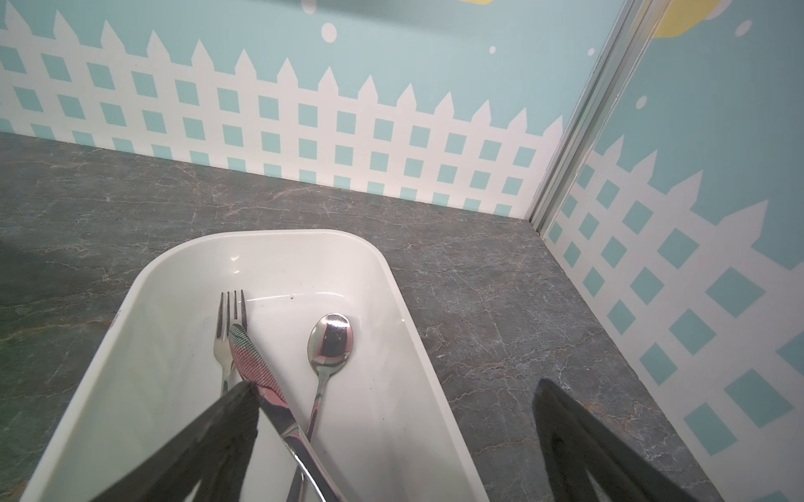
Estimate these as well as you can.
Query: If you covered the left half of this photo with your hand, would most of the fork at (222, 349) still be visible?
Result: No.
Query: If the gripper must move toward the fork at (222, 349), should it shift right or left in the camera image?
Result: Left.
